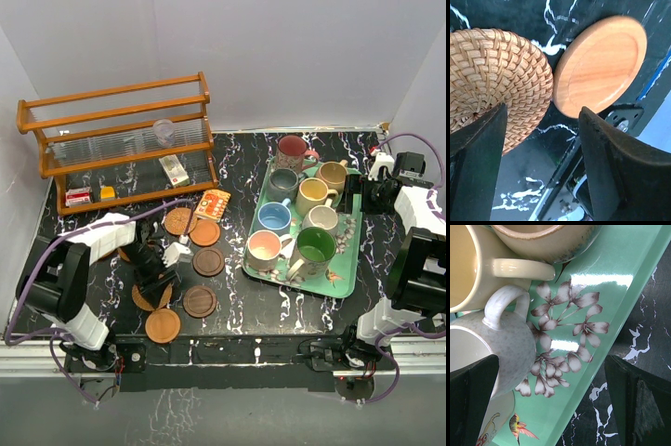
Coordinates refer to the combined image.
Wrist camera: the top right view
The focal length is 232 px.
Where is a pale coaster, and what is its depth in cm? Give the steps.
Position in the image: (600, 65)
Edge pixels: (557, 108), (640, 24)
Apparent size = √((640 − 557)² + (108 − 24)²) = 118 px
Physical size ≈ 8.8 cm
Distance from the camera = focal length × physical size / apparent size = 232 × 8.8 / 118 = 17.3 cm
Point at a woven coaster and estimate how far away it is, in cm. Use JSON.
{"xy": [459, 91], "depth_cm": 12.5}
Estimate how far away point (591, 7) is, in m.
0.15
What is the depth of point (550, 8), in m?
0.13
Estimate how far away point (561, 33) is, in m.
0.15
